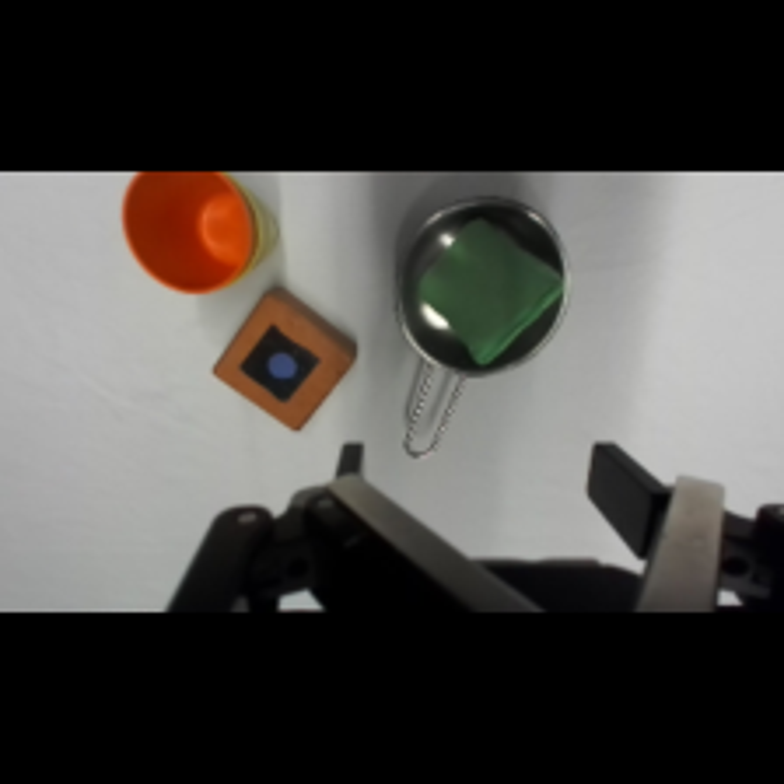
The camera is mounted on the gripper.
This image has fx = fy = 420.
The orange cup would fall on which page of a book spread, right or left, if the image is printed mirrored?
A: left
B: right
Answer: B
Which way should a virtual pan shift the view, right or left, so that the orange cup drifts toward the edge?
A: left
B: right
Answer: B
